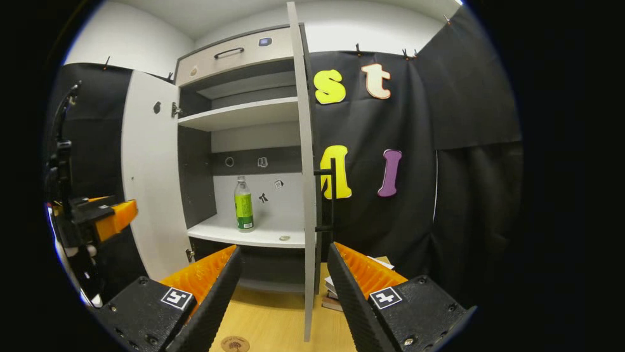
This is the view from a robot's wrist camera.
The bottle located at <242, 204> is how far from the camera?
59.9cm
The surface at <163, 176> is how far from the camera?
47.1cm
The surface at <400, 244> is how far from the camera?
105.6cm
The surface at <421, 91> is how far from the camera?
96.8cm
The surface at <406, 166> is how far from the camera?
102.6cm
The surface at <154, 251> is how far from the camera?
37.1cm
